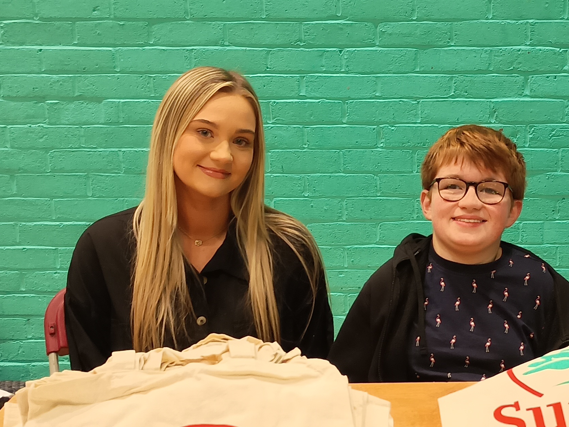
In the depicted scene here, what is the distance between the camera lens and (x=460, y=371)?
5.73 ft

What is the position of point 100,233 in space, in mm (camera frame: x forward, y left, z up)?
(2232, 437, -54)

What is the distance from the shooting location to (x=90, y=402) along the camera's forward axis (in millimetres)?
1163

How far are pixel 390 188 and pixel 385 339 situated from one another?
161 centimetres

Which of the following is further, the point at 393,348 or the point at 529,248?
the point at 529,248

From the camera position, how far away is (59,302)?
2299 mm

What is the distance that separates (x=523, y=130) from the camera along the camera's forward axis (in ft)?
10.8

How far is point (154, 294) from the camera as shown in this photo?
206 centimetres

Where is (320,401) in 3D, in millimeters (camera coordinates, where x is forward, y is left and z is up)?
(1110, -46, -241)

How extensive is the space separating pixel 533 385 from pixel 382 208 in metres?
2.32

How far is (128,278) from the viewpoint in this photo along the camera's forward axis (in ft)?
7.18

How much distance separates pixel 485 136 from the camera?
1774mm

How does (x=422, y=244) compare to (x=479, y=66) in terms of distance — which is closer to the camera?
(x=422, y=244)

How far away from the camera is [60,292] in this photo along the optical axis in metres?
2.51

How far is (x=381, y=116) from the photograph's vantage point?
335 centimetres

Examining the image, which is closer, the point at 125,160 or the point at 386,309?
the point at 386,309

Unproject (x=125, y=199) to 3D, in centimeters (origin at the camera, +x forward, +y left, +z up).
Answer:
(350, 59, 4)

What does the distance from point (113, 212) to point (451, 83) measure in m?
1.36

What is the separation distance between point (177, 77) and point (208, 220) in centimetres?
123

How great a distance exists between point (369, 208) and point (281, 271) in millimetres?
1285

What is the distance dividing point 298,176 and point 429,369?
5.64ft
